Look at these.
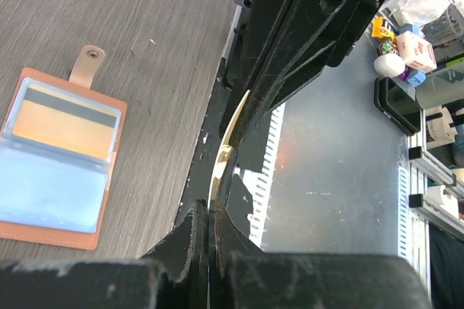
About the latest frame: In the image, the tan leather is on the left.
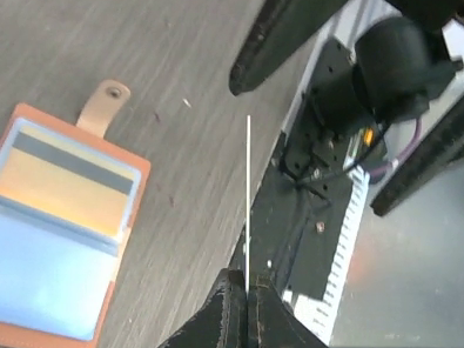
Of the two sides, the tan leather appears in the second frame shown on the left.
